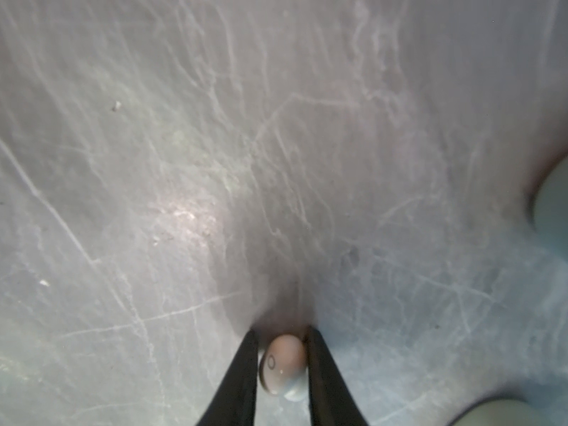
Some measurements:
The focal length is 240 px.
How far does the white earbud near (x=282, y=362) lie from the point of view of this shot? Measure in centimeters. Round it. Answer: About 9 cm from the camera.
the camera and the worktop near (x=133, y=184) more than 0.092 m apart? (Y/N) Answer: N
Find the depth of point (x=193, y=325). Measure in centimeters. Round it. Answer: I'd estimate 9 cm.
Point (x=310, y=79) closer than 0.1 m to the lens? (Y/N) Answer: Y
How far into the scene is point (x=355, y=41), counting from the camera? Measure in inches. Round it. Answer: Its depth is about 2 in.
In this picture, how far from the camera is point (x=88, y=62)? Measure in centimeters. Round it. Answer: 6 cm.
